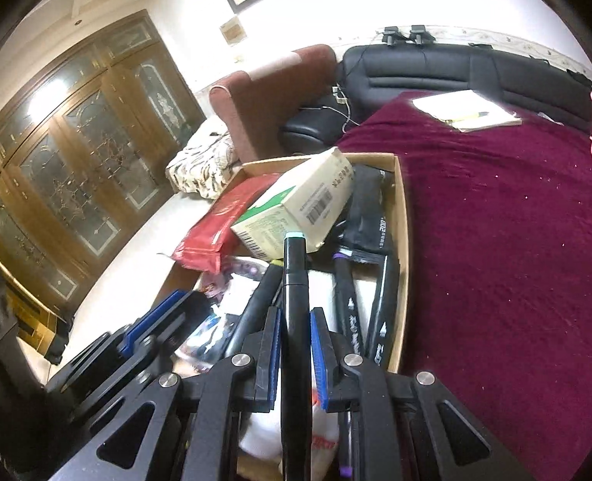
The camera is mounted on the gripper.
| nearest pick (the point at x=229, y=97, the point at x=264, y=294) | The point at x=264, y=294. |
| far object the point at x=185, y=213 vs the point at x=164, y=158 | The point at x=164, y=158. |
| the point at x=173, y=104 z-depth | 236cm. |
